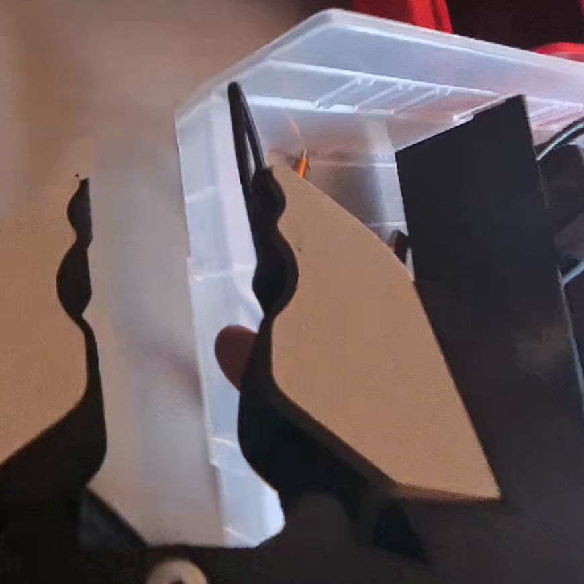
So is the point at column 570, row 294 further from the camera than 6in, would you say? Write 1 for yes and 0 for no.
1

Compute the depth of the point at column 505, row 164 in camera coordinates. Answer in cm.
25.2cm.

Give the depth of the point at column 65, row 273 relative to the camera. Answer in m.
Roughly 0.090m.

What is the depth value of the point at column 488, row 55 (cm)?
Looks like 21.6cm.

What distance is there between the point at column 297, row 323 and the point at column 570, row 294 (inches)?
It's about 9.9in.

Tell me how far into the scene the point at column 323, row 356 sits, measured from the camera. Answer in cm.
I'd say 8.3cm.

